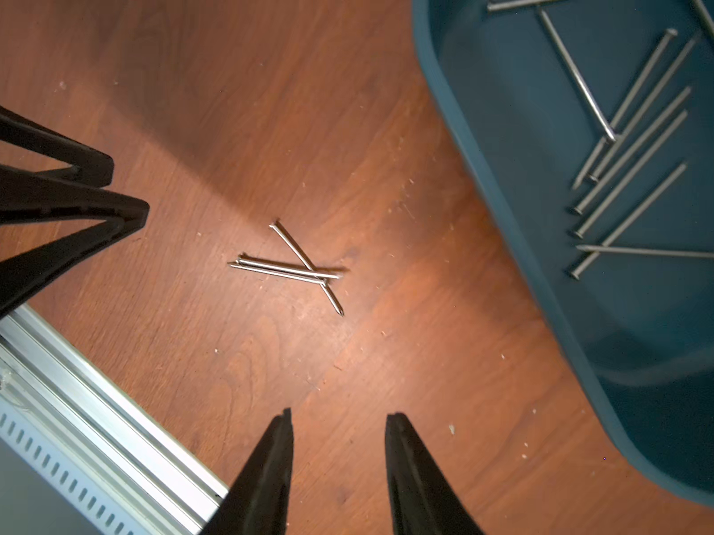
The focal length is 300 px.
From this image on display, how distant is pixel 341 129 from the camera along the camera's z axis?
0.213 metres

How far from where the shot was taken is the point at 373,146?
0.213m

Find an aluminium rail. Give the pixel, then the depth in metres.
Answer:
(90, 393), 0.247 metres

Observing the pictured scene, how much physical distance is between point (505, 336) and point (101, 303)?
1.039 feet

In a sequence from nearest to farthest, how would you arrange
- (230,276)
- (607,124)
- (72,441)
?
(607,124)
(230,276)
(72,441)

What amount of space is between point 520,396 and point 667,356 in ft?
0.302

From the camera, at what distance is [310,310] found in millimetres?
227

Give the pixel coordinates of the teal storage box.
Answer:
(461,116)

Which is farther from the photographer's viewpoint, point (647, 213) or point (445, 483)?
point (647, 213)

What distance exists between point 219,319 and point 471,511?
0.794 feet

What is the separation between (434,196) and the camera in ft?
0.703

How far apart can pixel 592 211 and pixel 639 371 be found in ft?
0.362

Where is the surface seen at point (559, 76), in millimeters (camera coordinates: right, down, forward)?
(119, -105, 180)

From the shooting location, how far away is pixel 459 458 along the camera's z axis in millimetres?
236

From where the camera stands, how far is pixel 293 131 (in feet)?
0.703

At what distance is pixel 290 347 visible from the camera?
0.760 ft

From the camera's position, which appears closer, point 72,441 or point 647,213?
point 647,213

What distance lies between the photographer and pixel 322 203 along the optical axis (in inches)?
8.62

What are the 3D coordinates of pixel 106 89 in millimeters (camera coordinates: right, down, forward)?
(-186, -123, 214)
